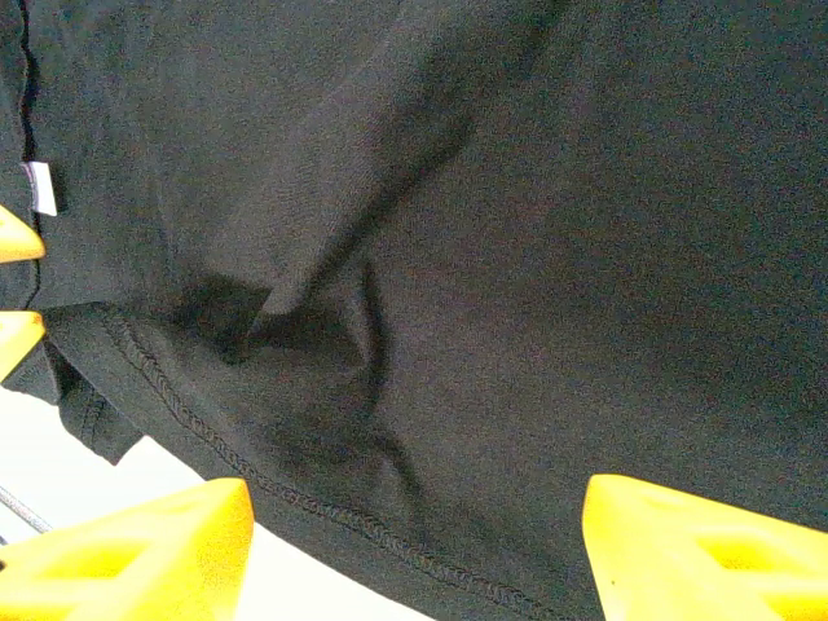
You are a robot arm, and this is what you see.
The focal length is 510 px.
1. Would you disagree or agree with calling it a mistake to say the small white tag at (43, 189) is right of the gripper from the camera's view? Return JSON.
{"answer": "agree"}
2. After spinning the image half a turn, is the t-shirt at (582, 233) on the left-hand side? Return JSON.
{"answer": "yes"}
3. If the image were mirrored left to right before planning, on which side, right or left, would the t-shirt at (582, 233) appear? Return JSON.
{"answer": "left"}
